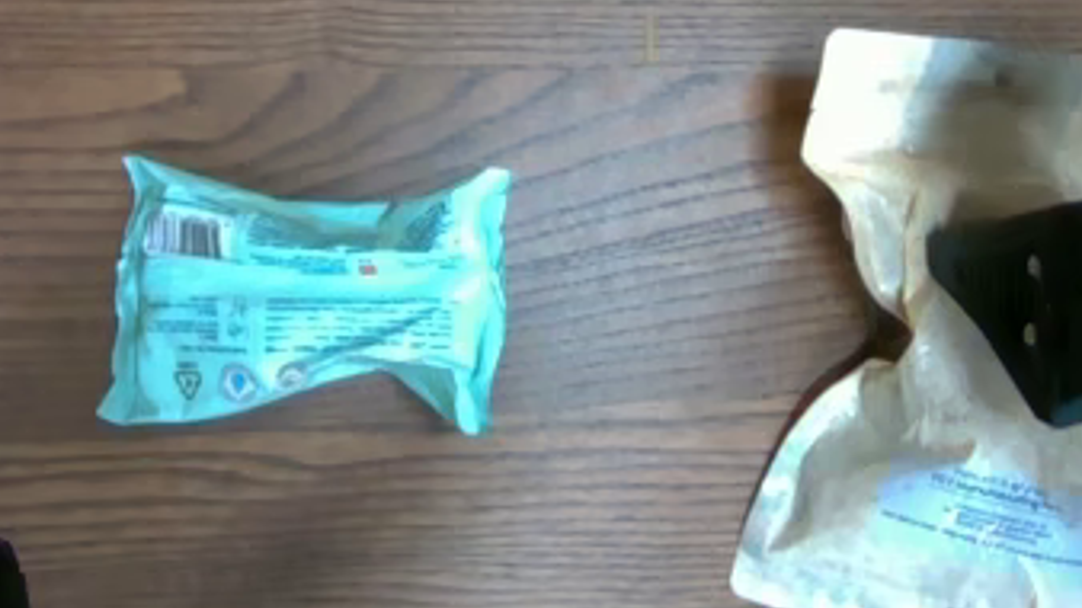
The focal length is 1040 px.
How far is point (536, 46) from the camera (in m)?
0.370
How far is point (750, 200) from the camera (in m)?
0.378
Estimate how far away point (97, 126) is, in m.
0.345
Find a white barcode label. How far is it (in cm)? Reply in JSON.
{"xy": [184, 232], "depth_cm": 32.1}
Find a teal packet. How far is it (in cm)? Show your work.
Pixel: (283, 296)
Edges: (117, 290), (504, 304)
Apparent span = sqrt((504 - 117)^2 + (304 - 290)^2) = 387 px
Real span ≈ 12.3 cm
Depth = focal length * real span / apparent span = 1040 * 12.3 / 387 = 33.1 cm
